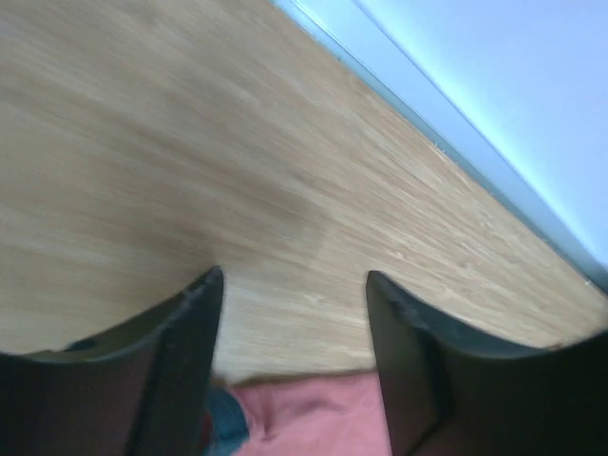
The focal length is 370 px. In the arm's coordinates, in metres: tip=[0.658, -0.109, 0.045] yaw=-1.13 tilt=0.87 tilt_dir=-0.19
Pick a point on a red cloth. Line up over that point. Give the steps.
Red cloth: at (324, 417)
Where the gripper would land: (270, 263)
Gap right in the picture: about 0.036 m
Gap up in the picture: about -0.098 m
Picture right, in the arm's axes = (cos(yaw), sin(yaw)) = (cos(-1.13), sin(-1.13)) = (0.427, -0.904)
Picture up, in the arm's axes = (-sin(yaw), cos(yaw)) = (0.904, 0.427)
Move = gap right * picture right + gap up * picture up = 0.036 * (0.427, -0.904) + (-0.098) * (0.904, 0.427) = (-0.073, -0.074) m
Target = tip + move = (0.658, -0.109) + (-0.073, -0.074) = (0.585, -0.183) m
Distance to move = sqrt((-0.073)^2 + (-0.074)^2) = 0.104 m
Lined up before moving (within 0.02 m)? 0.104 >= 0.02, so no
